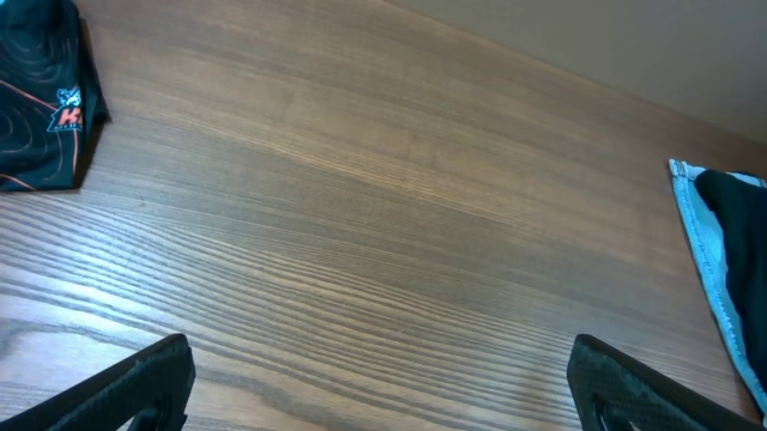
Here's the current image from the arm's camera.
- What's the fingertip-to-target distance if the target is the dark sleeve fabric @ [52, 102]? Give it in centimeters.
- 44.9 cm
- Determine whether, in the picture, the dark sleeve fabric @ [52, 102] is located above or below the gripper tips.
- above
